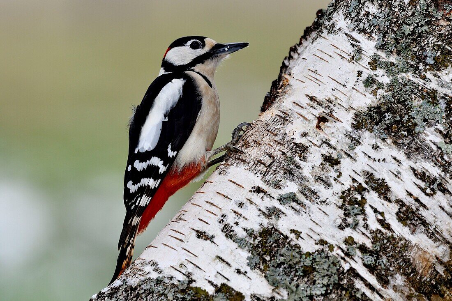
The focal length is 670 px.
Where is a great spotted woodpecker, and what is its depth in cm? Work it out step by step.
Pixel: (173, 134)
Edge pixels: (111, 282), (209, 40)
Apparent span = sqrt((209 - 111)^2 + (282 - 40)^2) = 261 px
Actual span ≈ 20.0 cm
Depth = focal length * actual span / apparent span = 670 * 20.0 / 261 = 51.3 cm
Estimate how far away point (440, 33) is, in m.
0.38
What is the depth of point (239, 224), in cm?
35.7
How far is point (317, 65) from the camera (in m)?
0.40
